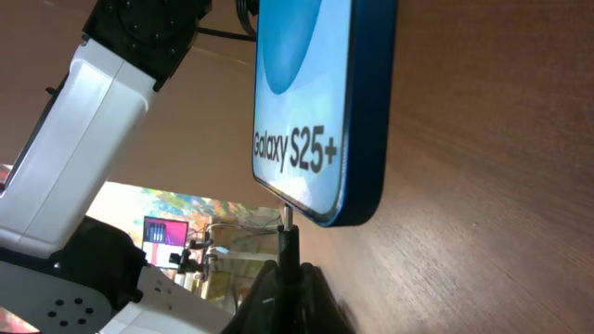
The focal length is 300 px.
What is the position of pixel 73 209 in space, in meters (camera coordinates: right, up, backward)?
(-0.186, -0.036, -0.252)

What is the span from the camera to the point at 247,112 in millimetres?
823

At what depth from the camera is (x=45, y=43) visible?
63.3cm

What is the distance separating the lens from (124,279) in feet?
0.983

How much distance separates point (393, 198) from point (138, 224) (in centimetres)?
262.1

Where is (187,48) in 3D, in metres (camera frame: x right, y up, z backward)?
(-0.084, 0.092, -0.234)

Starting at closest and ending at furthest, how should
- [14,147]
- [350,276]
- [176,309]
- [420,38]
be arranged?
[176,309] < [420,38] < [350,276] < [14,147]

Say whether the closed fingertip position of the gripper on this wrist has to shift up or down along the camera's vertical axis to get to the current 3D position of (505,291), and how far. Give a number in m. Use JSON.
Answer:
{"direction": "down", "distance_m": 0.079}

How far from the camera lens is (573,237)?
0.231 metres

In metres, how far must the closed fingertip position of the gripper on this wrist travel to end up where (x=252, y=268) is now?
2.512

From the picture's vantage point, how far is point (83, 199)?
0.825 ft

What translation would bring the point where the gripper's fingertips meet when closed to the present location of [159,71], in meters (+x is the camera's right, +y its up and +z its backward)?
(-0.104, 0.108, -0.137)

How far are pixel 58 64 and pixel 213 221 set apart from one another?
2.204 metres

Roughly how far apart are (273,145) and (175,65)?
0.612ft

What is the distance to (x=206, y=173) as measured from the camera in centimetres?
86.2

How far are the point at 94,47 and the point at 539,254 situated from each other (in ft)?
1.268

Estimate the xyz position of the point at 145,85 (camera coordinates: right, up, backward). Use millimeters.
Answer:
(-116, 62, -232)

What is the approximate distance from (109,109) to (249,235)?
2.522m

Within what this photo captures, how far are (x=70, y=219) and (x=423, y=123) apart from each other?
1.338ft

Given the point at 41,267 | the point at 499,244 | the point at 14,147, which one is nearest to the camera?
the point at 41,267

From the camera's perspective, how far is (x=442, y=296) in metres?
0.331

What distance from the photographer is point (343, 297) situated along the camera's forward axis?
0.515 metres

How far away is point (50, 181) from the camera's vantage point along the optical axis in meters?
0.239

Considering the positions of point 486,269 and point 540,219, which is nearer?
point 540,219

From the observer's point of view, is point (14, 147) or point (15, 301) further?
point (14, 147)

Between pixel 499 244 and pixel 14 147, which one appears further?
pixel 14 147

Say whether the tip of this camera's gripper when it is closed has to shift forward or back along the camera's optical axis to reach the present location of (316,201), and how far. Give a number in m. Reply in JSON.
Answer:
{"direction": "back", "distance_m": 0.039}
